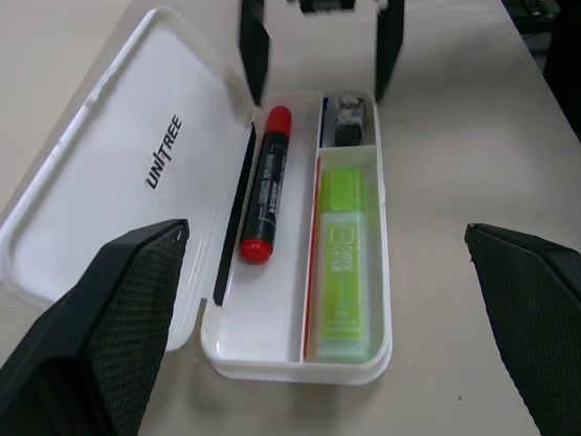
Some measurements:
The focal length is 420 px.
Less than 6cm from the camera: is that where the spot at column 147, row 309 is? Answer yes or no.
no
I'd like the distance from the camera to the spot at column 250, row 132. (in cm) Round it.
28cm
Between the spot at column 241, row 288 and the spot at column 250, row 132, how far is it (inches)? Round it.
5in
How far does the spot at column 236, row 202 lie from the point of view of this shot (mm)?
243mm
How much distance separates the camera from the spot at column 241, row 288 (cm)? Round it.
21cm
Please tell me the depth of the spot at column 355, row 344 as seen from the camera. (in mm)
176mm
